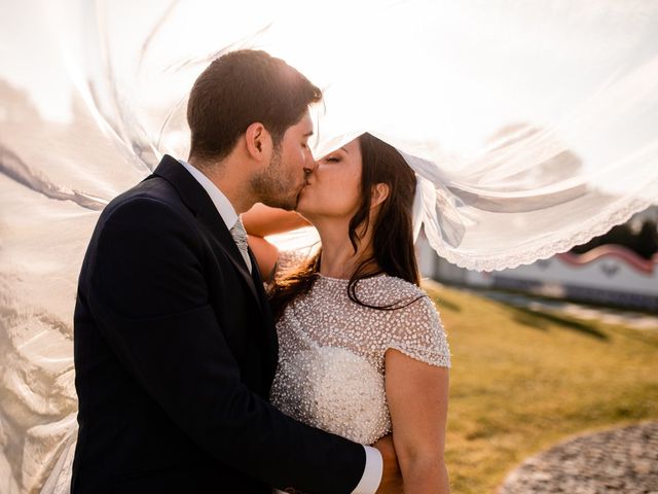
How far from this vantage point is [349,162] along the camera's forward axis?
2.96 metres

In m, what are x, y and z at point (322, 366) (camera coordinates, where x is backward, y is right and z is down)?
(-2.69, -0.03, 0.48)

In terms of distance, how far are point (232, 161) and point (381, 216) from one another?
0.90 m

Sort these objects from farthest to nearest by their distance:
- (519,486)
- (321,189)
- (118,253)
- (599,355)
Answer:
(599,355) → (519,486) → (321,189) → (118,253)

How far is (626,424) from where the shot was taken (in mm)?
8273

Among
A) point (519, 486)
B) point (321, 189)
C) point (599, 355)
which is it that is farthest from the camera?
point (599, 355)

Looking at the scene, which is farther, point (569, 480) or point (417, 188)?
point (569, 480)

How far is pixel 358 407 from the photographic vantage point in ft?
8.61

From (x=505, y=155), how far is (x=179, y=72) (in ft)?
4.43

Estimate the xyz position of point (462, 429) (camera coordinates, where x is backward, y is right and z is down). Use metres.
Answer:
(-7.82, 1.56, 2.14)

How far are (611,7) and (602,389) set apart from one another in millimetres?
8718

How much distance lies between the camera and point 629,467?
270 inches

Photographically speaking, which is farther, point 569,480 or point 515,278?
point 515,278

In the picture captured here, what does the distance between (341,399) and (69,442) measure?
123cm

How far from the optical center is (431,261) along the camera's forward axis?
89.2ft

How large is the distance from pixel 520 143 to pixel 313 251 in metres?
1.30

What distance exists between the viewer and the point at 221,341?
6.36ft

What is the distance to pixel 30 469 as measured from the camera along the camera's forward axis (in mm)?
2865

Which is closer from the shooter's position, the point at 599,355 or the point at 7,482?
the point at 7,482

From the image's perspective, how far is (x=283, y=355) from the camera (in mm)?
2840

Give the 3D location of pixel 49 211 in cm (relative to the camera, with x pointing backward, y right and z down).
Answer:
(-273, -114, -14)

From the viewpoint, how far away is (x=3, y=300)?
9.04ft

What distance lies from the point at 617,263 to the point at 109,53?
20401mm
